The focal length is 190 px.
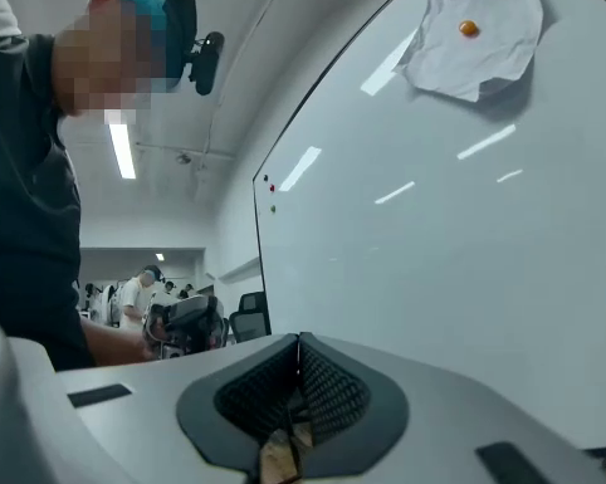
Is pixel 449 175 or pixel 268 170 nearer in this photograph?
pixel 449 175

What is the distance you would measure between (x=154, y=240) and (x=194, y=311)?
3.624 meters

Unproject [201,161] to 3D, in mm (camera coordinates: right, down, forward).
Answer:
(-1400, -1115, 2343)

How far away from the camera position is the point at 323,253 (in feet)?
1.527

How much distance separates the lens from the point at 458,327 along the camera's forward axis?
0.688ft

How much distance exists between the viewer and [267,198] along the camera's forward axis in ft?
2.508

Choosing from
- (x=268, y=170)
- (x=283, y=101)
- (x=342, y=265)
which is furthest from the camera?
(x=283, y=101)

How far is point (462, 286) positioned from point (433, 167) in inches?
6.85

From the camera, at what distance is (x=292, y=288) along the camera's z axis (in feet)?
1.974

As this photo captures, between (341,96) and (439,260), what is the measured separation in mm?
419

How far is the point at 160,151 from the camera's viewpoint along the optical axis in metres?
2.005

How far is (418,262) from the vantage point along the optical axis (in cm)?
26.8

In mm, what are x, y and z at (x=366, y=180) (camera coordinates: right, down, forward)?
(123, -120, 348)

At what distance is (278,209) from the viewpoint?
2.208 ft

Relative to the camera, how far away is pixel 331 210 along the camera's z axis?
1.436ft

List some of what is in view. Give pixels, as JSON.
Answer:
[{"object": "crumpled paper", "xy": [474, 11]}]

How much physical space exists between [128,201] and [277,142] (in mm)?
3600

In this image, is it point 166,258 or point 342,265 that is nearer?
point 342,265
